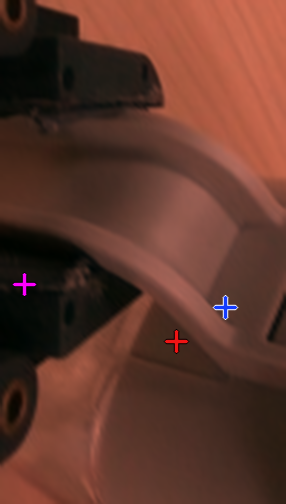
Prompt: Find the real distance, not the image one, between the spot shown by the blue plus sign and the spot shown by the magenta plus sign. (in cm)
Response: The real-world distance between the spot shown by the blue plus sign and the spot shown by the magenta plus sign is approximately 2.5 cm.

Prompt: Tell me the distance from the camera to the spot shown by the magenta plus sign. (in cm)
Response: In this image, the depth of the spot shown by the magenta plus sign is roughly 7.7 cm.

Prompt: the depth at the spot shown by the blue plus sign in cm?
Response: From where the picture was taken, the spot shown by the blue plus sign is about 8.2 cm away.

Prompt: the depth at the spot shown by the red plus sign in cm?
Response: The camera sees the spot shown by the red plus sign at a depth of 8.8 cm.

